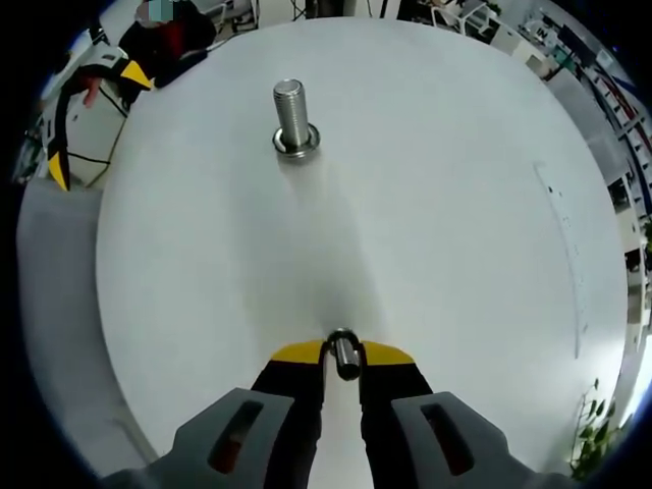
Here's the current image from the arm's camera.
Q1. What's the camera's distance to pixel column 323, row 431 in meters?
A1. 0.119

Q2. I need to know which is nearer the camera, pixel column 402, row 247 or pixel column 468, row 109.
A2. pixel column 402, row 247

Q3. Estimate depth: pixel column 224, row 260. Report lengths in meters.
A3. 0.144

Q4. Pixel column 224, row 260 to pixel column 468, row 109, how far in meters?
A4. 0.312

